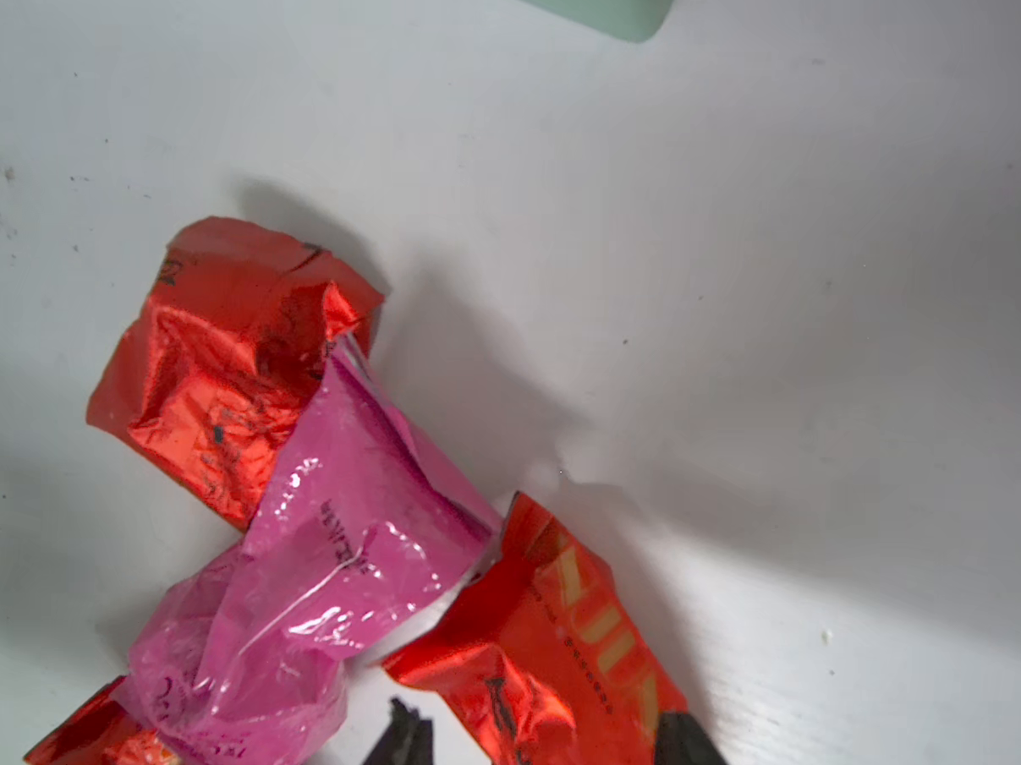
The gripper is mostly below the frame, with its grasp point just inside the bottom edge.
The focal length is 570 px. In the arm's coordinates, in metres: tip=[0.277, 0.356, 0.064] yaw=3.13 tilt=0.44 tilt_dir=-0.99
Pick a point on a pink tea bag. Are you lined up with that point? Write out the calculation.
Pink tea bag: at (372, 523)
Where the gripper would land: (567, 659)
Offset right in the image: about -0.040 m
Offset up in the image: about 0.029 m
Image right, in the arm's axes = (cos(yaw), sin(yaw)) = (cos(3.13), sin(3.13)) = (-1.000, 0.012)
Image up, in the arm's axes = (-sin(yaw), cos(yaw)) = (-0.012, -1.000)
Move = offset right * image right + offset up * image up = -0.040 * (-1.000, 0.012) + 0.029 * (-0.012, -1.000) = (0.040, -0.029) m
Target = tip + move = (0.277, 0.356) + (0.040, -0.029) = (0.317, 0.327) m
Distance to move = sqrt(0.040^2 + (-0.029)^2) = 0.049 m
Lined up (within 0.02 m)? 0.049 >= 0.02, so no
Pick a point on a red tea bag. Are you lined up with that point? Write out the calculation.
Red tea bag: at (215, 368)
Where the gripper would land: (567, 659)
Offset right in the image: about -0.089 m
Offset up in the image: about 0.058 m
Image right, in the arm's axes = (cos(yaw), sin(yaw)) = (cos(3.13), sin(3.13)) = (-1.000, 0.012)
Image up, in the arm's axes = (-sin(yaw), cos(yaw)) = (-0.012, -1.000)
Move = offset right * image right + offset up * image up = -0.089 * (-1.000, 0.012) + 0.058 * (-0.012, -1.000) = (0.088, -0.059) m
Target = tip + move = (0.277, 0.356) + (0.088, -0.059) = (0.365, 0.297) m
Distance to move = sqrt(0.088^2 + (-0.059)^2) = 0.106 m
Lined up (within 0.02 m)? 0.106 >= 0.02, so no
